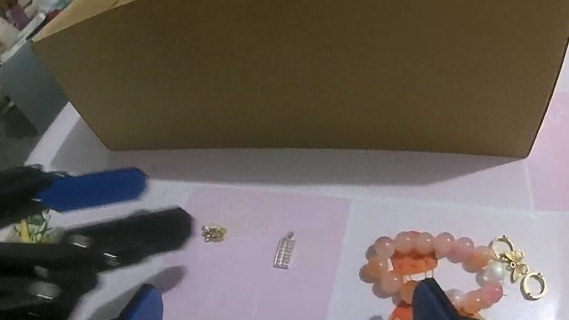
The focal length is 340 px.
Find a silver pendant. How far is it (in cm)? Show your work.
Pixel: (286, 254)
Opposite edges: (280, 268), (290, 232)
Span in the image = √((290 - 280)² + (268 - 232)²) = 37 px
Physical span ≈ 1.9 cm
Distance from the camera = focal length · physical span / span in the image = 340 · 1.9 / 37 = 17.5 cm
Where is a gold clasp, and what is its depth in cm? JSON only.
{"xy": [521, 267], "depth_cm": 12.7}
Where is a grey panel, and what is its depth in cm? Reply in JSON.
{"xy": [19, 78], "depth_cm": 106.0}
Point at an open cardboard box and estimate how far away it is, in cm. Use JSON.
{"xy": [316, 49], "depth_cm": 13.7}
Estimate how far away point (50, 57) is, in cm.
17.0
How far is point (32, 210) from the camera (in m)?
0.14
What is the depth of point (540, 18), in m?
0.09
